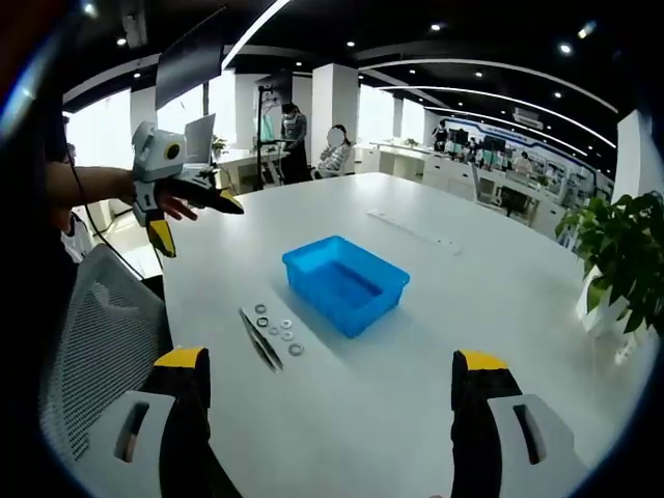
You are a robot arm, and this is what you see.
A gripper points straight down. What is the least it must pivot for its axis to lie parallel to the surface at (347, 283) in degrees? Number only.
88
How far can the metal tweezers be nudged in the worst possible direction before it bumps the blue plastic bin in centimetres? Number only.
8.0
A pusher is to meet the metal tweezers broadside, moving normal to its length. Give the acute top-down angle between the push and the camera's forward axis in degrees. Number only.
52
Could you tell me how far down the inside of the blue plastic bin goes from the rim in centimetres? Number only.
5.3
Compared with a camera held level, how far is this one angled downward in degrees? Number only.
31
